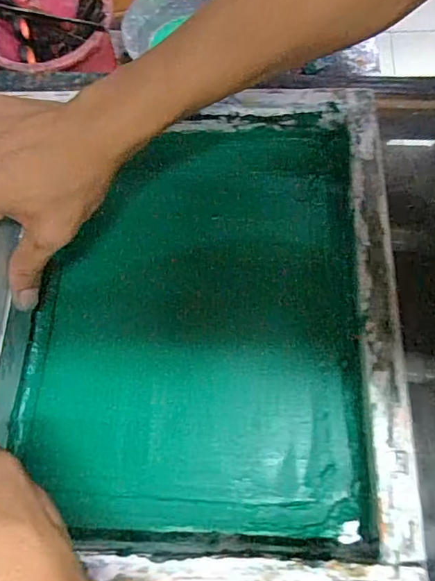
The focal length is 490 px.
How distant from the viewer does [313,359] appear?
0.370m

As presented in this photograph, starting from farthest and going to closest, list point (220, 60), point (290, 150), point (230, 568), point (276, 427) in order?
point (290, 150)
point (276, 427)
point (230, 568)
point (220, 60)

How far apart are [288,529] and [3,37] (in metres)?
0.558

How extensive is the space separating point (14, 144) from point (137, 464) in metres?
0.225

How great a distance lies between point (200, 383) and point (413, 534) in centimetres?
15.8

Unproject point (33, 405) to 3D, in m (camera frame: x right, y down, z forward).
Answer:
(-0.129, 0.077, 0.359)

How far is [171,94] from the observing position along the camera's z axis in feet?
0.914

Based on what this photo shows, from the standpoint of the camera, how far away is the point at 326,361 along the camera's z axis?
367mm

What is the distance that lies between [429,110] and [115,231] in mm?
301

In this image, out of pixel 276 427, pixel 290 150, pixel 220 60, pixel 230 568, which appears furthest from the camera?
pixel 290 150

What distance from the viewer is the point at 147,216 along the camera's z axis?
408 millimetres

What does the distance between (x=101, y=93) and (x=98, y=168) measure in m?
0.047

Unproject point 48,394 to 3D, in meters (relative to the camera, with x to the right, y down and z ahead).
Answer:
(-0.120, 0.071, 0.362)

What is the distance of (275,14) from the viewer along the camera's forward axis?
9.84 inches

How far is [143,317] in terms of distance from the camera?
0.390 metres

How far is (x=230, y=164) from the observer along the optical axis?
41.2 cm

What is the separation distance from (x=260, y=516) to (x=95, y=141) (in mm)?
259

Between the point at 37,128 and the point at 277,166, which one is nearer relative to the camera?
the point at 37,128

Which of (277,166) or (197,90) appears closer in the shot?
(197,90)

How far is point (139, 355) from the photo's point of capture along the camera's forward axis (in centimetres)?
37.9

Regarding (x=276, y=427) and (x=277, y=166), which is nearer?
(x=276, y=427)

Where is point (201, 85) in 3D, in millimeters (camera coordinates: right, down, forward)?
(-10, -122, 277)

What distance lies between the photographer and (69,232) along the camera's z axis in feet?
1.014
